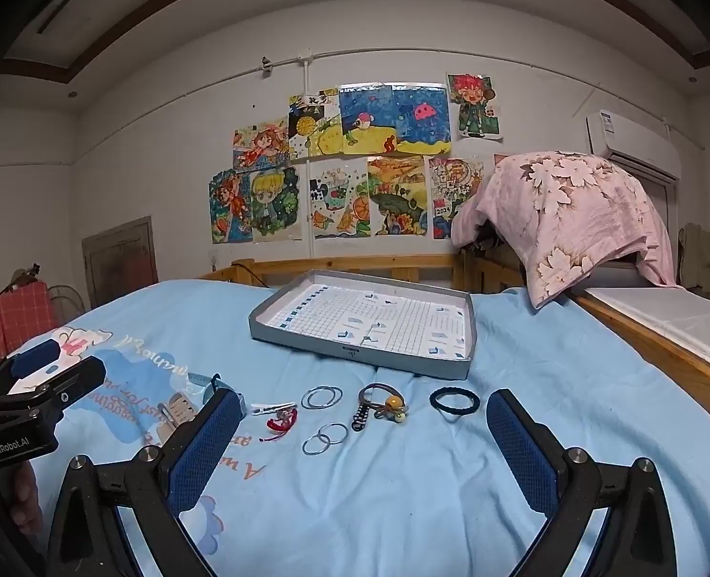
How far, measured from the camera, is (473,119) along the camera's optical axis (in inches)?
44.37

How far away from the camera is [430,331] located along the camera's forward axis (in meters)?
0.48

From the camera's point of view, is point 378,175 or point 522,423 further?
point 378,175

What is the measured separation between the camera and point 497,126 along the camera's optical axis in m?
1.12

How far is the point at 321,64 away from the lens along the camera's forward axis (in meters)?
1.14

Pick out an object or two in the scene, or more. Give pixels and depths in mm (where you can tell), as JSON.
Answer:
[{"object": "pink floral cloth", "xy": [568, 215], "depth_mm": 460}, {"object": "white clip", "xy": [273, 407], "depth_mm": 324}, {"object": "beaded keyring", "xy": [383, 405]}, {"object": "black hair tie", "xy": [453, 400]}, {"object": "shallow grey box lid", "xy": [360, 355], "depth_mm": 397}, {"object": "wooden rail", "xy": [668, 362]}]

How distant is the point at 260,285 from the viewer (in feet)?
4.43

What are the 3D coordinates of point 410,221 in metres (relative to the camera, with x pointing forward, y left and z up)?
(1.273, -0.246, 0.302)

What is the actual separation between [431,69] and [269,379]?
146.8 cm

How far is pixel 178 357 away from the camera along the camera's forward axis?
38.9 centimetres

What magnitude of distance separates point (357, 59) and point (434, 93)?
1.371 ft

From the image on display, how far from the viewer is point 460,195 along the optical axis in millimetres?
1220

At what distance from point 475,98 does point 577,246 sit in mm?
1067

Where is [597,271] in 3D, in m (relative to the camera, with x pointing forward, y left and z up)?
(0.461, -0.510, 0.045)

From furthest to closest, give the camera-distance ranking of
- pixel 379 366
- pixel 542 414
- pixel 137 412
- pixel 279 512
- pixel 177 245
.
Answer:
pixel 177 245, pixel 379 366, pixel 137 412, pixel 542 414, pixel 279 512

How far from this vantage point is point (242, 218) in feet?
4.45

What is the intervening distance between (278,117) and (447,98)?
2.661 ft

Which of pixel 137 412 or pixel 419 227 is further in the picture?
pixel 419 227
